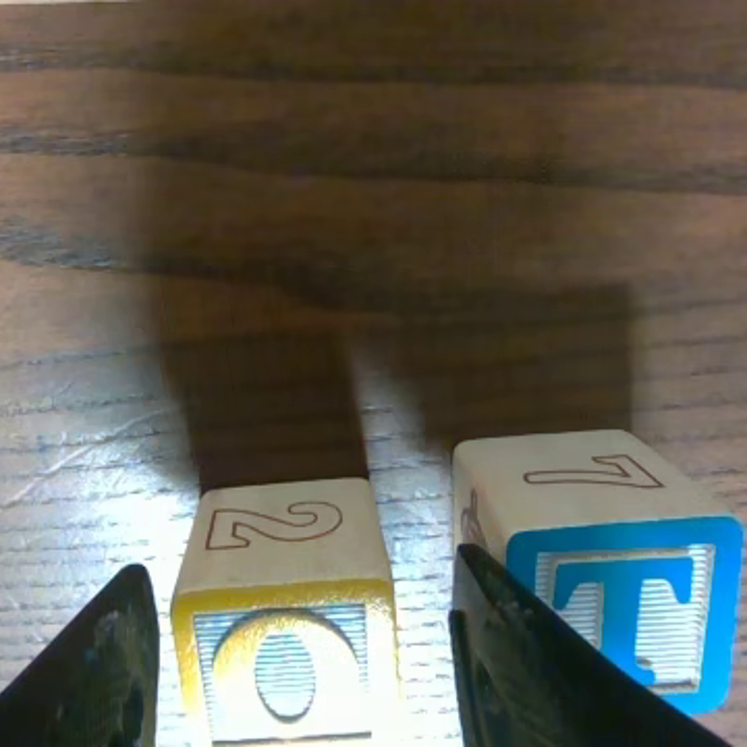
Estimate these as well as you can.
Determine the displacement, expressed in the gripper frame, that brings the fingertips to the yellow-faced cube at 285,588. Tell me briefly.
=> 0.0 inches right, 0.5 inches up and 0.3 inches back, relative to the hand.
